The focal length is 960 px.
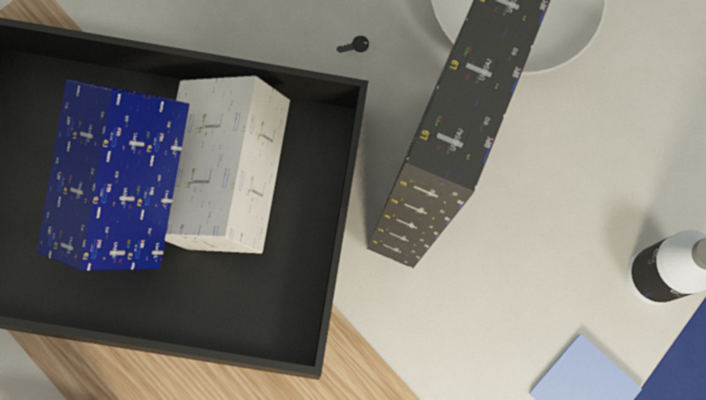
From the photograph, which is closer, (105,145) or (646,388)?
(105,145)

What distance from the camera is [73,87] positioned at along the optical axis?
87.5 cm

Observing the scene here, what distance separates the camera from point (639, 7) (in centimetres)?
110.5

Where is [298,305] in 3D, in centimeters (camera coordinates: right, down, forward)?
(-5.6, 10.9, 99.4)

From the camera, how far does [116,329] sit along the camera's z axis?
976 mm

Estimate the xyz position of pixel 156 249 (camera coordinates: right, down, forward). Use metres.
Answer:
(-0.189, 0.048, 0.928)

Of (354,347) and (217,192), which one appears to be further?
(354,347)

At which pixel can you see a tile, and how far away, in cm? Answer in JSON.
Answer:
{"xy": [584, 377], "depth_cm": 99.3}

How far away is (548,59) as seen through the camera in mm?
1058

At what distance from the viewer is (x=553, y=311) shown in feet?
3.331

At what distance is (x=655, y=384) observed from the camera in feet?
6.289

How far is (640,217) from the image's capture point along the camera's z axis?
3.432ft

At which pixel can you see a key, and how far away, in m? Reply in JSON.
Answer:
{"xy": [355, 45], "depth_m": 1.066}

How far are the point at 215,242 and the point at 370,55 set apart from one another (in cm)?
28.6

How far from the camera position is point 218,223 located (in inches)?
35.78

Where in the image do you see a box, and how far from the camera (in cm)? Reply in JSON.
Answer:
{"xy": [111, 177], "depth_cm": 86.5}

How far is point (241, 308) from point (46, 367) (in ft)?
0.662

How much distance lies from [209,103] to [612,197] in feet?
1.460

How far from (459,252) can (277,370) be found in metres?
0.235
